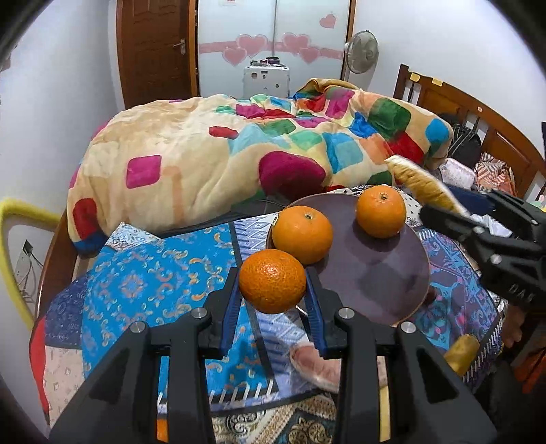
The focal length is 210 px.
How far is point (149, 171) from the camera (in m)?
0.393
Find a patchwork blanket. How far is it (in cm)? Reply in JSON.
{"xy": [246, 154], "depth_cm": 40.6}
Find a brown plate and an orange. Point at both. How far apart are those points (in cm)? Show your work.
Brown plate: at (375, 273), depth ≈ 20.8 cm
Orange: at (272, 281), depth ≈ 9.7 cm
Difference in the image plane ≈ 11.8 cm
Depth difference = 20.8 − 9.7 = 11.1 cm
Total distance = √(difference in the image plane² + depth difference²) = √(11.8² + 11.1²) = 16.2 cm
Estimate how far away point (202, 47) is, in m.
1.255
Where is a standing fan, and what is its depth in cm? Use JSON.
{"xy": [361, 52], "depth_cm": 114.9}
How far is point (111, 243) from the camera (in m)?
0.262
